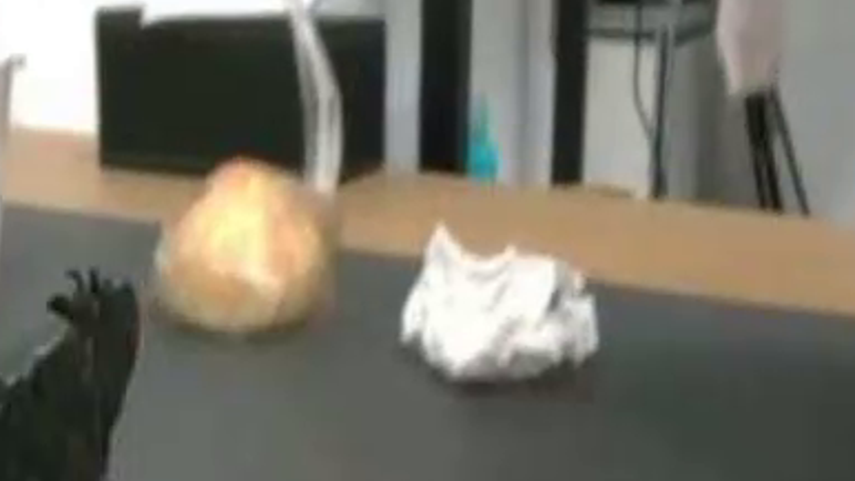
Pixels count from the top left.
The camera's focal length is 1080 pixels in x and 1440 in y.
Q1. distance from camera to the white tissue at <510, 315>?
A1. 46.7 cm

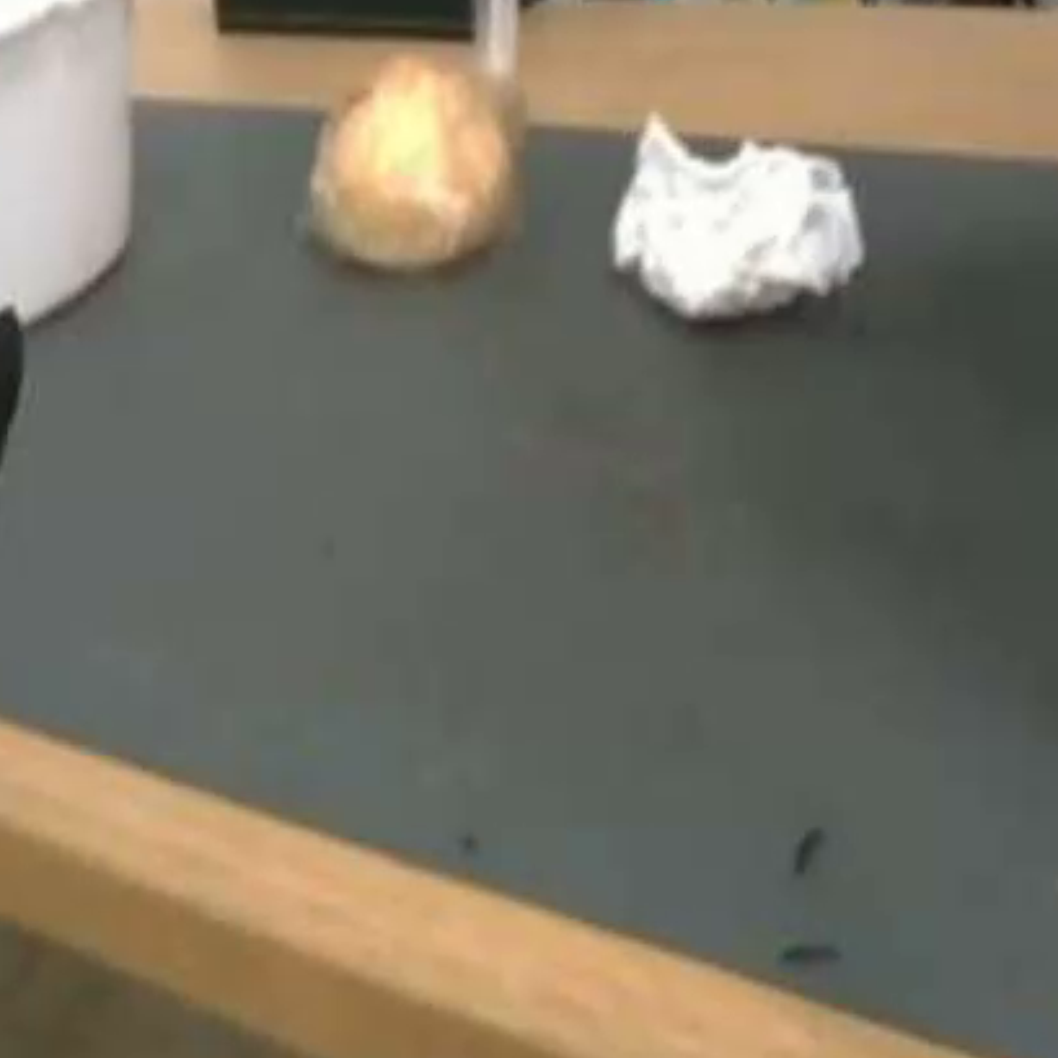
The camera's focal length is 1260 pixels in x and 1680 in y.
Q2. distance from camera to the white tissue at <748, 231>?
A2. 43.7 cm

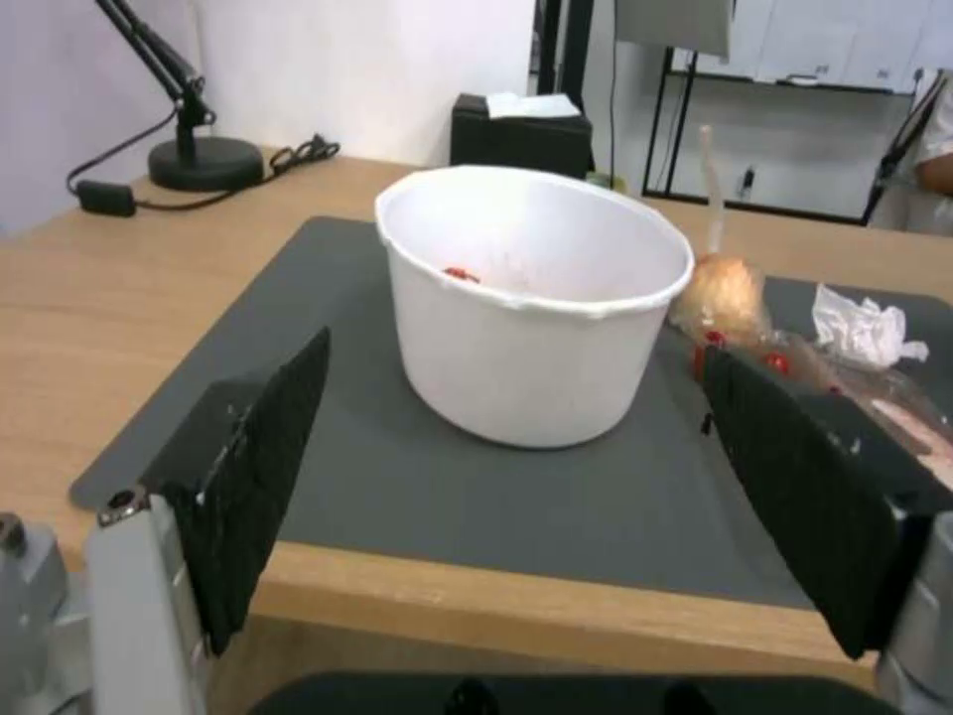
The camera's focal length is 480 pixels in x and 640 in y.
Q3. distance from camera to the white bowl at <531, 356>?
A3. 28.8 cm

